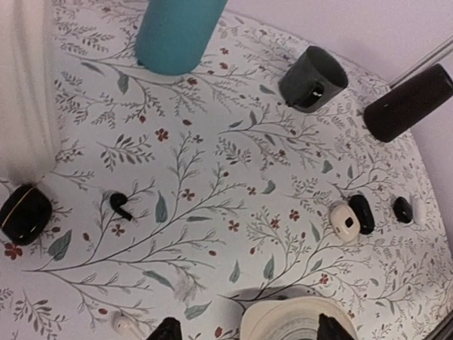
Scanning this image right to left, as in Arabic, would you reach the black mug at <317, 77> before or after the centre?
before
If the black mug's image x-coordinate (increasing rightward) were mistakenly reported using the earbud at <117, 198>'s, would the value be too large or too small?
too small
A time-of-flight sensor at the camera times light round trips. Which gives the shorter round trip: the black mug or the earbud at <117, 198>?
the earbud
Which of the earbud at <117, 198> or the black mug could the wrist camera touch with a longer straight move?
the black mug
